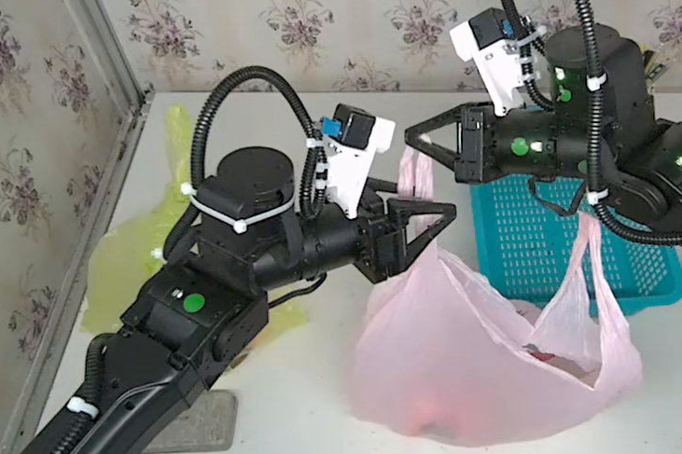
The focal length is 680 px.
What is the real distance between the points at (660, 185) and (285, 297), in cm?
33.4
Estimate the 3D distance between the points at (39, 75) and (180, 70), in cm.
26.4
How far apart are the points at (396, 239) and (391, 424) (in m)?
0.326
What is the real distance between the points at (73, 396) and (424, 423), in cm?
44.1
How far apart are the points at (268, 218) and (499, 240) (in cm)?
57.0
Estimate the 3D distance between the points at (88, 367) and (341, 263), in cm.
20.6
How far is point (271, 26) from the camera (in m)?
1.151
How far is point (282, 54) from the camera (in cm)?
119.2
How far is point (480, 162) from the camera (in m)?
0.565
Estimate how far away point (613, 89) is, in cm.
48.3
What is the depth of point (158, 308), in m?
0.494
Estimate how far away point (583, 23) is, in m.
0.464
